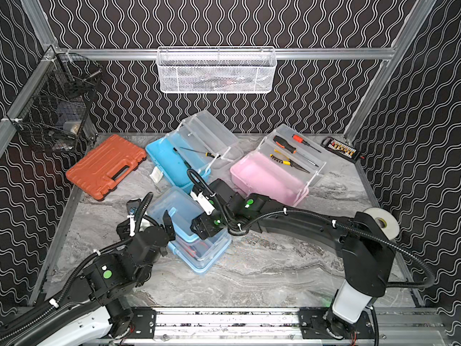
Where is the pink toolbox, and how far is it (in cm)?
(283, 166), 102.2 cm
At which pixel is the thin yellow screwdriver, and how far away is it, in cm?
(207, 154), 104.6 cm
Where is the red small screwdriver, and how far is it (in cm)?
(299, 139), 104.6 cm
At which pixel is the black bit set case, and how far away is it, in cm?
(345, 149), 114.8 cm
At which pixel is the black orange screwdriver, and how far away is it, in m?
(283, 143), 1.027 m
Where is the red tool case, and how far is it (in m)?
(96, 174), 1.027 m
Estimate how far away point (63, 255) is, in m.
0.887
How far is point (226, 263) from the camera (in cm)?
86.9
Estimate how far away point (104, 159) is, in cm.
107.1
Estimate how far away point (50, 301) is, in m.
0.471
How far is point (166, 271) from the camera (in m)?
0.854
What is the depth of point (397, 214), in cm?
93.9
